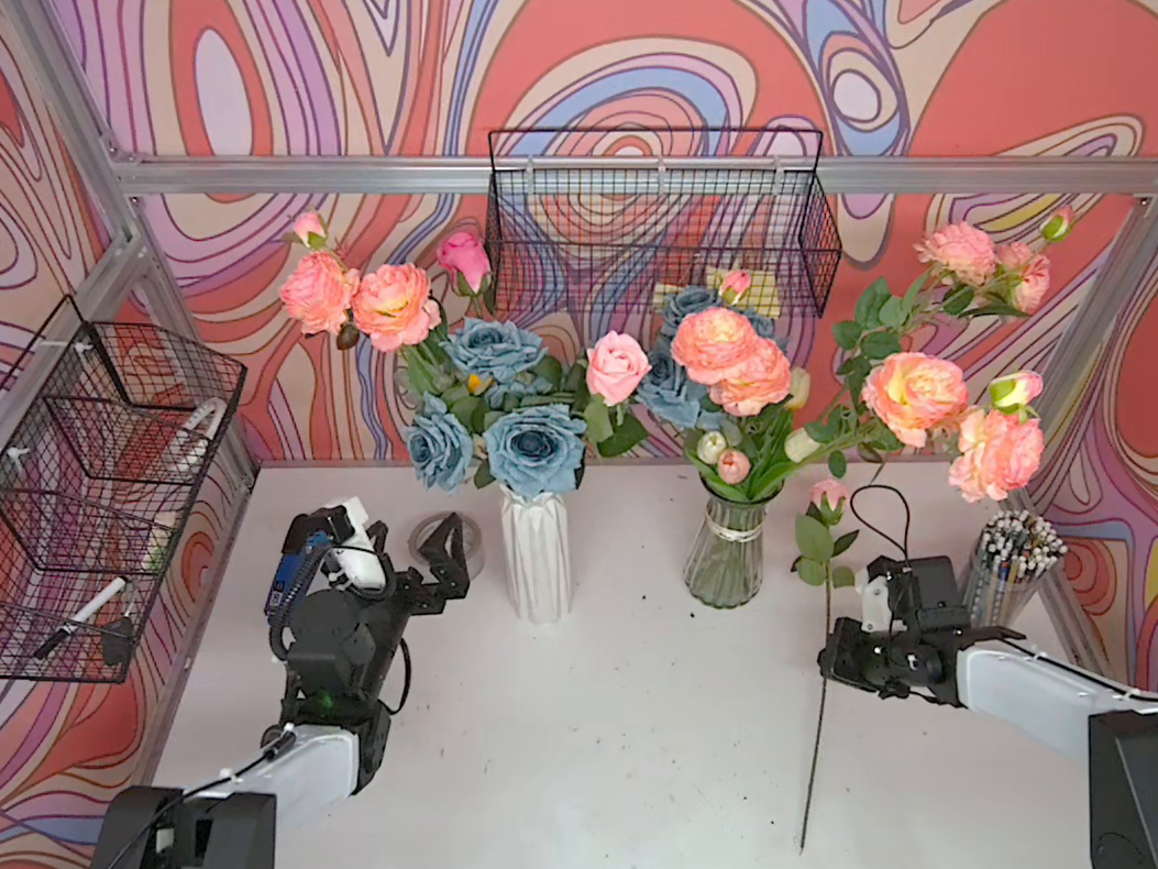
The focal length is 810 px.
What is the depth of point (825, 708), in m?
0.930
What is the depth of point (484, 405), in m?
0.765
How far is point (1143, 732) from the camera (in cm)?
48.7
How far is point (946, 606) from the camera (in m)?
0.760
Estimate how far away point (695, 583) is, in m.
1.066
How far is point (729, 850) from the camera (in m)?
0.860
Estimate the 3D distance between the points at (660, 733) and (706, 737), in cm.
5.4
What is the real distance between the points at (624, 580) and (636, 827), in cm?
33.3
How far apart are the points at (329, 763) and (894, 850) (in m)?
0.605
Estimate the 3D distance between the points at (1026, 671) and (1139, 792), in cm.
14.7
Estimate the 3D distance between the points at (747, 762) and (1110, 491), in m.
0.607
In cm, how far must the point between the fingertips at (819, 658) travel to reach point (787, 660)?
5.9
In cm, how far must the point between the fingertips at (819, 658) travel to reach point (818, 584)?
9.6
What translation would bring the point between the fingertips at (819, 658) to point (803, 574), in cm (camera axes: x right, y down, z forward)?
-0.8, -9.8, 4.8
